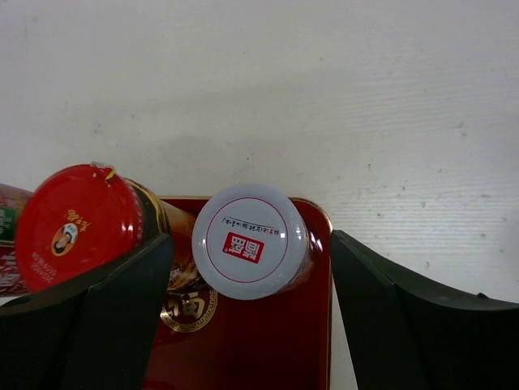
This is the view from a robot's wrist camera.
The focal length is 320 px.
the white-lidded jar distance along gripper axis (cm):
0.8
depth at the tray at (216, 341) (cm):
25.0
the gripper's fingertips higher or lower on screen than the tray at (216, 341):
higher
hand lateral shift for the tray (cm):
left by 3.0
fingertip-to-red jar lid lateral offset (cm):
left by 7.7
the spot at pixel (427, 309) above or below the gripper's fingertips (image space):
below
